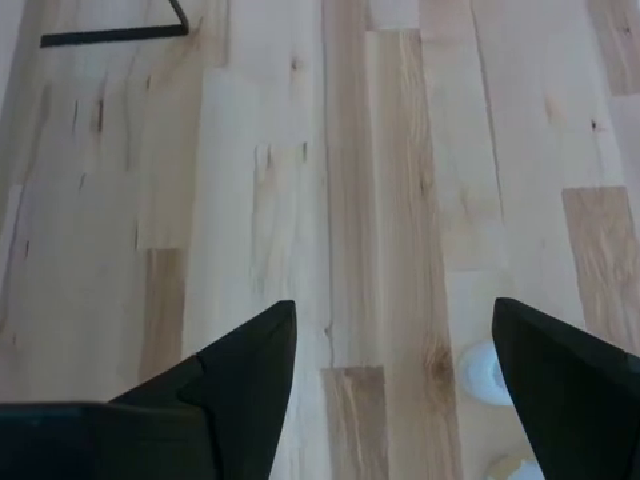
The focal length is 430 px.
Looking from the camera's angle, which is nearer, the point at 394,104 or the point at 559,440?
the point at 559,440

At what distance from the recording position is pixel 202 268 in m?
0.307

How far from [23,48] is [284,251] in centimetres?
17.5

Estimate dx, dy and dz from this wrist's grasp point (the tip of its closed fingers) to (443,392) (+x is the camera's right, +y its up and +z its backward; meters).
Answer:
(0.058, -0.075, -0.156)

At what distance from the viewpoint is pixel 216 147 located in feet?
1.100

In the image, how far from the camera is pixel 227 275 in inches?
11.94

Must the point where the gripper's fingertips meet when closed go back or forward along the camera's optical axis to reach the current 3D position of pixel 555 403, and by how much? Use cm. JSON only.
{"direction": "back", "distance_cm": 3.3}

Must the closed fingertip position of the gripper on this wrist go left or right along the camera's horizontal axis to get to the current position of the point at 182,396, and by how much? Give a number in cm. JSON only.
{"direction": "left", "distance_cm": 3.8}

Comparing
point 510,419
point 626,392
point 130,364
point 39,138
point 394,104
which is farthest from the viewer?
point 39,138

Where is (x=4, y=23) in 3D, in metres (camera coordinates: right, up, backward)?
(-0.132, 0.091, -0.192)

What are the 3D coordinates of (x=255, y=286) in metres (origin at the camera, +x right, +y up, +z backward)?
(-0.043, -0.031, -0.299)

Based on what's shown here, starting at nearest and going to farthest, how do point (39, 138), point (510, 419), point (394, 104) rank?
1. point (510, 419)
2. point (394, 104)
3. point (39, 138)

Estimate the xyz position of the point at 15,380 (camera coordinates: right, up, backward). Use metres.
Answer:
(-0.200, -0.093, -0.297)

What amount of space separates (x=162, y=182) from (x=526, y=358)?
0.300 m

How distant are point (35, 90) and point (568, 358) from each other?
0.430 metres

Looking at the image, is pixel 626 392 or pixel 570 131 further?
pixel 570 131

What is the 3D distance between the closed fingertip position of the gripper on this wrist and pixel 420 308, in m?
0.181

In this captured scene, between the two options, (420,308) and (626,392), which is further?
(420,308)

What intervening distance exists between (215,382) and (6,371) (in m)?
0.309

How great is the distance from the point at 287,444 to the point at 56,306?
18.5 centimetres

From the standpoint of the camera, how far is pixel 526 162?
0.303m

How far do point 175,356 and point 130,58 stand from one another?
9.79 inches

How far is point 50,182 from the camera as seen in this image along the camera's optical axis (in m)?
0.342

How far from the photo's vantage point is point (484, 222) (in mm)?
293

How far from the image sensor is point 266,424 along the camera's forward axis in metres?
0.082

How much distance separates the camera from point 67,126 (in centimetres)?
35.6

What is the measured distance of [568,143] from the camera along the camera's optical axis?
304 millimetres
